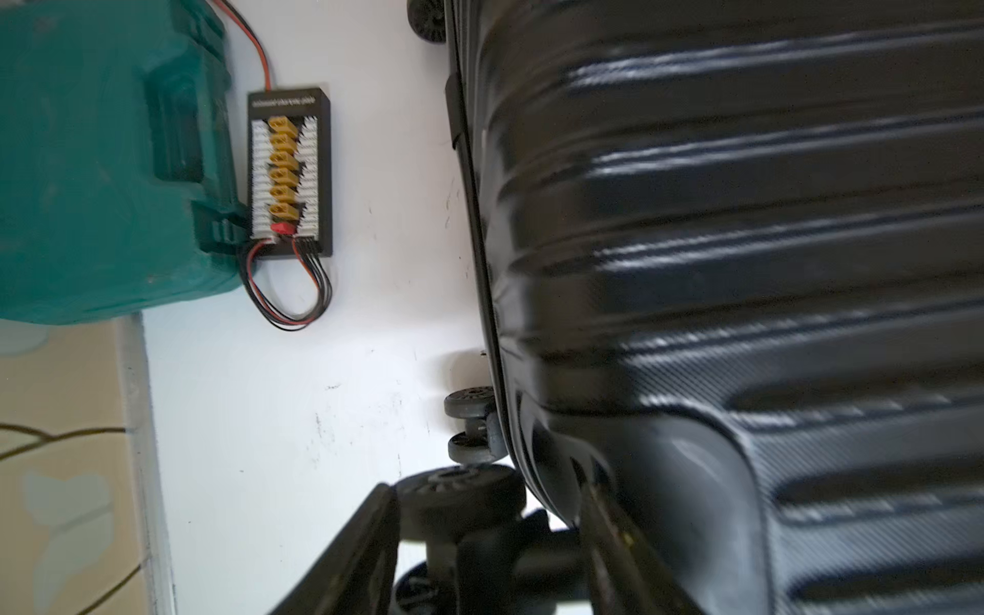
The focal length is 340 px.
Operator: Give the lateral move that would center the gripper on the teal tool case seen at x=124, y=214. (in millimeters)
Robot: Approximately 277 mm to the left.
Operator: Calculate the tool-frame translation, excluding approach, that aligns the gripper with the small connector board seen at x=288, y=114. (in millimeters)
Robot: You'd move 176 mm to the left and 92 mm up.
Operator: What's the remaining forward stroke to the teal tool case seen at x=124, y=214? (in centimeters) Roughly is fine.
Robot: Something like 20 cm.
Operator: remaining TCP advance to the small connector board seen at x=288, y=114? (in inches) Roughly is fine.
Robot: It's 11 in.
